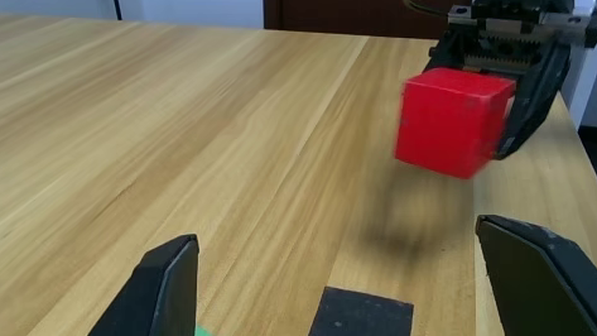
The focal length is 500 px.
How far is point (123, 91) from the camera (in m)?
0.52
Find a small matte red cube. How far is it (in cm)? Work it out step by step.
Pixel: (452, 109)
Endpoints: (438, 171), (463, 71)
Size in the image = √((463 − 438)² + (171 − 71)²) = 103 px
Actual size ≈ 5.0 cm
Depth = focal length × actual size ÷ size in the image = 500 × 5.0 ÷ 103 = 24.3 cm
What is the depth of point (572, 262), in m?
0.09
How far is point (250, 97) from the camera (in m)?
0.51
